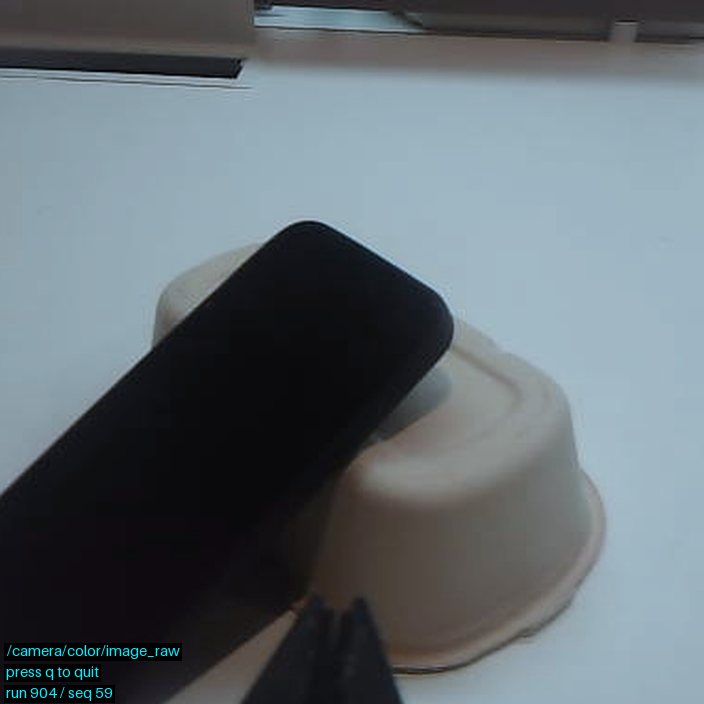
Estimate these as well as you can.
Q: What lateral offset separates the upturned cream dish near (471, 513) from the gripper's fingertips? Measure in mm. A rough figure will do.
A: The horizontal offset in the image from the tool tip to the upturned cream dish near (471, 513) is 21 millimeters right.
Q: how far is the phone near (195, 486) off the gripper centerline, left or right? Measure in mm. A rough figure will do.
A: Centering the tool tip on the phone near (195, 486) calls for a sideways translation of 55 millimeters left.
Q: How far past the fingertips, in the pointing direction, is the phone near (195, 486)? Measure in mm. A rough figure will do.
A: Counting only the direction the gripper points, the phone near (195, 486) is ahead of the jaw tips by 111 millimeters.
